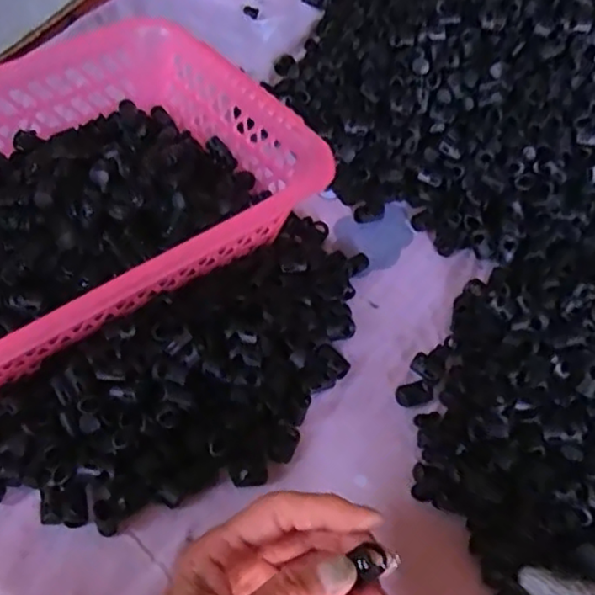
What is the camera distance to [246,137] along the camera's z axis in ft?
1.51

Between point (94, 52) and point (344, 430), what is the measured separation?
0.32 m

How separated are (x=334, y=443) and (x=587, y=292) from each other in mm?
188

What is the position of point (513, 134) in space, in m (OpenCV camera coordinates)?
(0.149, -0.112, 0.514)

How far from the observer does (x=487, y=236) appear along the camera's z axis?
479 millimetres

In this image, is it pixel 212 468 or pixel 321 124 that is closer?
pixel 212 468

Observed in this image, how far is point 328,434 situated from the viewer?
0.38 metres

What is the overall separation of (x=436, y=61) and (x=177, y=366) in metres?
0.32

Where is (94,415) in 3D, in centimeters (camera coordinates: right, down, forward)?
(-11.1, 6.5, 33.8)

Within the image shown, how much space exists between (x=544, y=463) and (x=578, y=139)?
253mm

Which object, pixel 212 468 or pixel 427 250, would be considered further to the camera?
pixel 427 250

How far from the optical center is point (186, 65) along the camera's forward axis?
48.2cm

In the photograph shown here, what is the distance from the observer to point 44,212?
37.5 cm

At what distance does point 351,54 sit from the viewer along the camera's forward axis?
1.862ft

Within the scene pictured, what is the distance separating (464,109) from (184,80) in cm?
20.6

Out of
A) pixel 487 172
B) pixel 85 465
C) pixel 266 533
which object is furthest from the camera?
pixel 487 172

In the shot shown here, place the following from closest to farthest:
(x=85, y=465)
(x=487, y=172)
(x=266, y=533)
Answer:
1. (x=266, y=533)
2. (x=85, y=465)
3. (x=487, y=172)

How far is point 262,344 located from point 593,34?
1.097ft

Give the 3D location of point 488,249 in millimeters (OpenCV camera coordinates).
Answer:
(127, -29, 480)

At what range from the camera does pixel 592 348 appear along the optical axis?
1.331ft

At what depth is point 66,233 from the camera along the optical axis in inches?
14.42

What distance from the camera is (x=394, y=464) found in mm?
371
